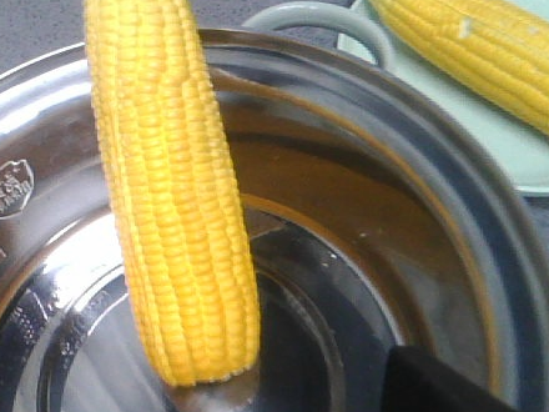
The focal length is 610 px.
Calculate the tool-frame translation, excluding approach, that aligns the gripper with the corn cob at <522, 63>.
18.1 centimeters to the right, then 4.1 centimeters up
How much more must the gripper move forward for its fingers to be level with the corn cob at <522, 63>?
around 23.1 centimeters
